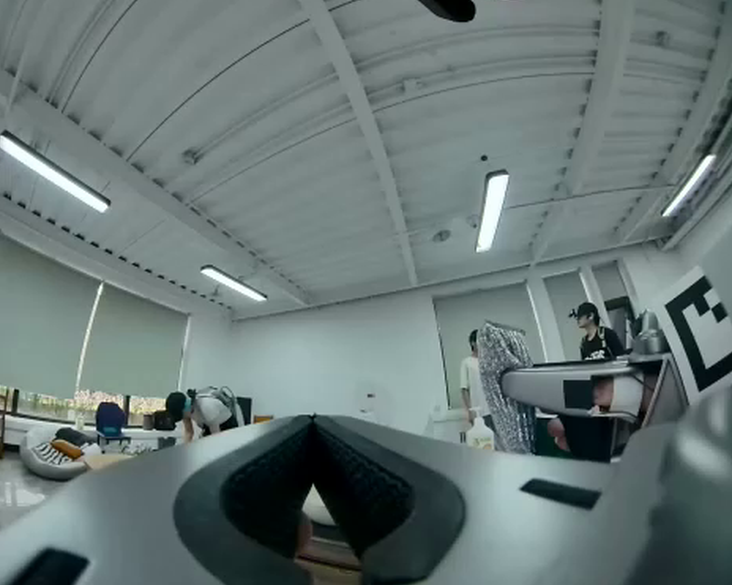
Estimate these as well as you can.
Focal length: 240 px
depth at the point at (406, 163): 1.90 metres
the point at (459, 251) distance from the point at (440, 346): 1.39 metres
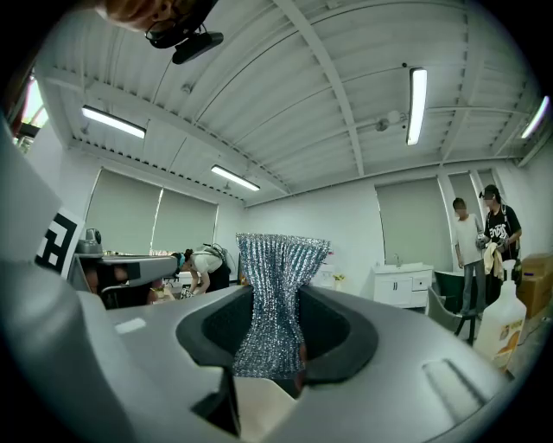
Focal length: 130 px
depth at the point at (334, 145): 1.96 metres
the point at (247, 166) distance from the point at (189, 195): 2.13 metres
